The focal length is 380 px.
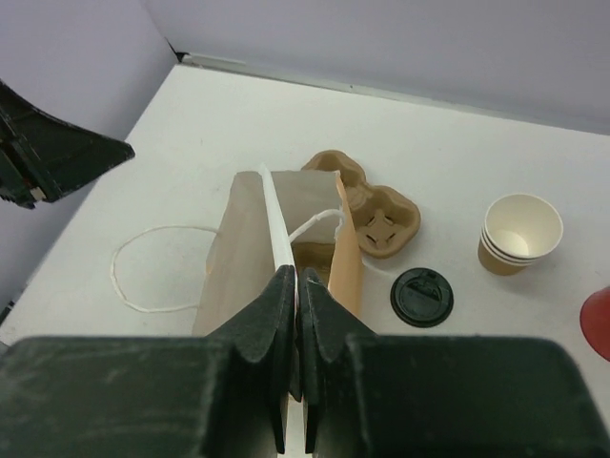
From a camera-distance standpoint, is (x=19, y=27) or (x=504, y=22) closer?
(x=504, y=22)

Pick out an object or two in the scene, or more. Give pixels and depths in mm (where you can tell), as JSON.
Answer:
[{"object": "flat black lid", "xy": [421, 297], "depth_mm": 547}, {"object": "moulded pulp cup carrier", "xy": [371, 202], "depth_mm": 598}, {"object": "long white wrapped stick", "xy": [277, 226]}]

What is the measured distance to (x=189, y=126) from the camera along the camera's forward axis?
0.822m

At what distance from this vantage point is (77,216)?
2.570 ft

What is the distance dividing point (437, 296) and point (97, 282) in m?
0.603

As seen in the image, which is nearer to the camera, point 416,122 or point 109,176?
point 416,122

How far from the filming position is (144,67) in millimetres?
895

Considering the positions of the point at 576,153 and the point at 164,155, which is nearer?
the point at 576,153

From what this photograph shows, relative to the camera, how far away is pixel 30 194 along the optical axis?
269mm

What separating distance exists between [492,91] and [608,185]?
9.32 inches

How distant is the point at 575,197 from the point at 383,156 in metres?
0.305

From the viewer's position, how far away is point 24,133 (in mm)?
269

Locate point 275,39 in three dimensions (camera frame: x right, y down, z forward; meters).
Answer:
(-0.056, -0.387, 0.769)

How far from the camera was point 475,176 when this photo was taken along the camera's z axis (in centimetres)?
62.3

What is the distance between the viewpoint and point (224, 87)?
850 millimetres

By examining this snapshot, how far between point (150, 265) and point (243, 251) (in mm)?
346

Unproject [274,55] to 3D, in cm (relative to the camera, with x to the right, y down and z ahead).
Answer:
(-6.3, -37.5, 81.5)

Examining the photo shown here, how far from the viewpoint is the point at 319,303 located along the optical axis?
101 millimetres
